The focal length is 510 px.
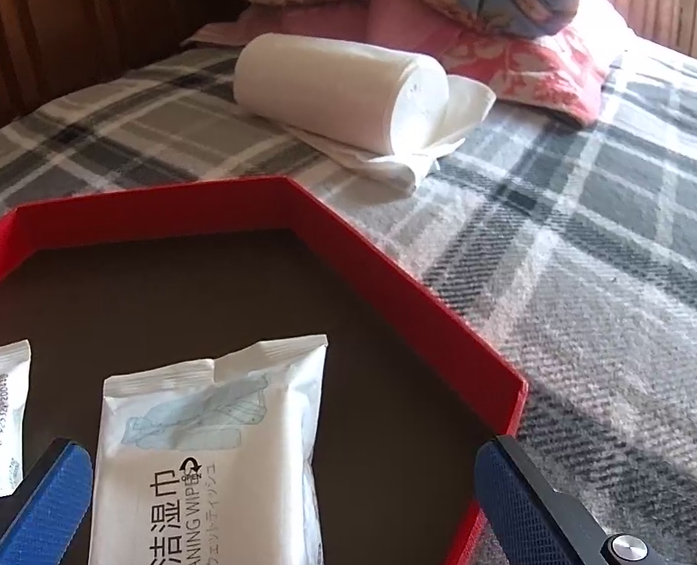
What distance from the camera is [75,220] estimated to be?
0.239m

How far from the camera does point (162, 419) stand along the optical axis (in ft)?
0.496

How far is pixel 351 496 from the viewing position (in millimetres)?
150

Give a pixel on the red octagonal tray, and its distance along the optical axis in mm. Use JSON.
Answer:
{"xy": [163, 204], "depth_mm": 240}

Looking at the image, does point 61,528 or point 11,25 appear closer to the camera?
point 61,528

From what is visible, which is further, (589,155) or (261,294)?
(589,155)

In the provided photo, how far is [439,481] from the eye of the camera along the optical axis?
154 mm

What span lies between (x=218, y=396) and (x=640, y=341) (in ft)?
0.604

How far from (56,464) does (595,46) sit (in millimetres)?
678

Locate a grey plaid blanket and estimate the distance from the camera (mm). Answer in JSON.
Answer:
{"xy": [632, 255], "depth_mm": 259}

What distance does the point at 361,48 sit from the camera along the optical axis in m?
0.322

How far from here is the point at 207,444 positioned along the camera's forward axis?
138 mm

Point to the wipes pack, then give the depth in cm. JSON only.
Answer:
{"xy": [218, 524], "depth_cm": 11.8}

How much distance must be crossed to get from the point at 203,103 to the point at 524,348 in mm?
333

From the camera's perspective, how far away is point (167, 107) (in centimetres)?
40.3

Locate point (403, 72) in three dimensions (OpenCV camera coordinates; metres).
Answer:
(0.036, -0.130, 0.300)

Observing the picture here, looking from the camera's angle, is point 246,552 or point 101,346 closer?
point 246,552

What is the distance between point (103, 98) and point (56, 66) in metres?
0.112

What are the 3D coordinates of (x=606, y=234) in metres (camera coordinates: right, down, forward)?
(0.153, -0.028, 0.274)

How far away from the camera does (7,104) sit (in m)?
0.426

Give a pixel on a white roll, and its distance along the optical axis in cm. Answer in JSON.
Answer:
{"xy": [342, 104], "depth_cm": 31.9}
